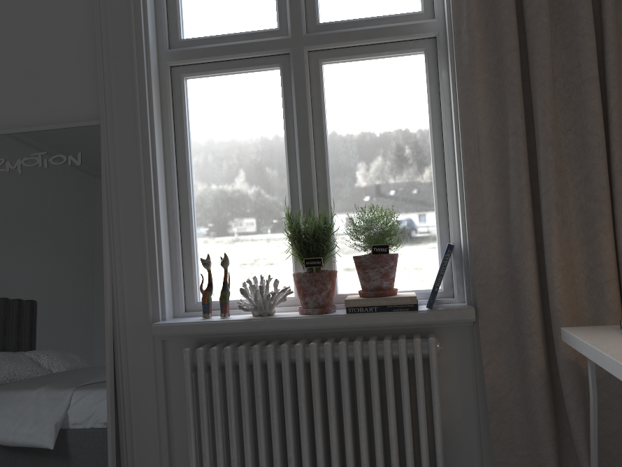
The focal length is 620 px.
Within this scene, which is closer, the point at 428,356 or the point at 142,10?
the point at 428,356

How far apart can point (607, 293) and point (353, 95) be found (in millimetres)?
1075

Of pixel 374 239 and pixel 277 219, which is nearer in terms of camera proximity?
pixel 374 239

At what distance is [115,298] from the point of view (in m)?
2.21

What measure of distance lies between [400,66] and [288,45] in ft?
1.34

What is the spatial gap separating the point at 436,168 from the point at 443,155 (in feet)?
0.17

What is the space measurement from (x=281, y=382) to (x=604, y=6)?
158 cm

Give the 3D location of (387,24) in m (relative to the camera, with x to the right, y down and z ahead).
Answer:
(0.27, -0.74, 2.19)

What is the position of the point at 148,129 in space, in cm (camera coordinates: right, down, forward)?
(-57, -37, 221)

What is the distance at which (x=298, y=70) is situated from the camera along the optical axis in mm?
2213

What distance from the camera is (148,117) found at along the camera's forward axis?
2.22 metres

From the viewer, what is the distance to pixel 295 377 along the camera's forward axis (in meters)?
2.09

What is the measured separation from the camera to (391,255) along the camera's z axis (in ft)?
6.66

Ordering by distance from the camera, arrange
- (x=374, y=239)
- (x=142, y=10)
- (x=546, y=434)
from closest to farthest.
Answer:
(x=546, y=434) < (x=374, y=239) < (x=142, y=10)

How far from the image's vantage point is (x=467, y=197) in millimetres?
2025

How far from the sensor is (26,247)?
225 cm

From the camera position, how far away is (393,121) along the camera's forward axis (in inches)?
86.9

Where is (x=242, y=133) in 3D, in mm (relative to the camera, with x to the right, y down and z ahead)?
(-251, -368, 2297)

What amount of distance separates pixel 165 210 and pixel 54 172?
42cm

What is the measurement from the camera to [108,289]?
2.19 m

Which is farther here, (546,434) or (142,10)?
(142,10)

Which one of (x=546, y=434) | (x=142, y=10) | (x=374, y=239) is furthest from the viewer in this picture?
(x=142, y=10)

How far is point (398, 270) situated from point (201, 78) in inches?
40.1
